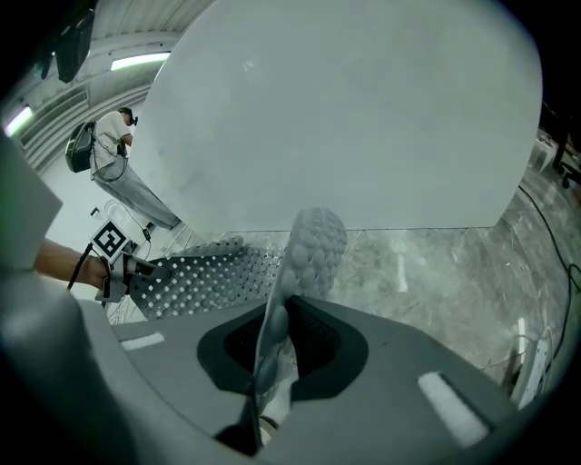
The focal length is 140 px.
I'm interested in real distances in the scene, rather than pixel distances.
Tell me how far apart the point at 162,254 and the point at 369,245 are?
1.352m

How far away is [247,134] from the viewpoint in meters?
0.248

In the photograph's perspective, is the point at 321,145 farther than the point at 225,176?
No

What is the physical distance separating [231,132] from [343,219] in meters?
0.339

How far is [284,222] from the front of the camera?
435 mm

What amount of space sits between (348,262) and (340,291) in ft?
0.240

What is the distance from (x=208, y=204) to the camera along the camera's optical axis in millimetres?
493

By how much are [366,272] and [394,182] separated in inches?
7.83

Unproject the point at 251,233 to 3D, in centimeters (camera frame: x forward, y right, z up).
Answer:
(53.4, -15.1, -1.2)

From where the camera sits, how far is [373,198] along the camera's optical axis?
271 mm

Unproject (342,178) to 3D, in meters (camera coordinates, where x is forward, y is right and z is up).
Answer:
(0.264, 0.111, 0.108)

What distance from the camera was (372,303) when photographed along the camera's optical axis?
22.8cm

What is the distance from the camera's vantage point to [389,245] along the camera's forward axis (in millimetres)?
286

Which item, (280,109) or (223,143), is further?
(223,143)

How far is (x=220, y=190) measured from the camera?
408 mm

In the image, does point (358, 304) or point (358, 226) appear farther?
point (358, 226)

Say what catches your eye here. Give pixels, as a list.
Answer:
- mat (210,269)

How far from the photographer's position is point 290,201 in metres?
0.359
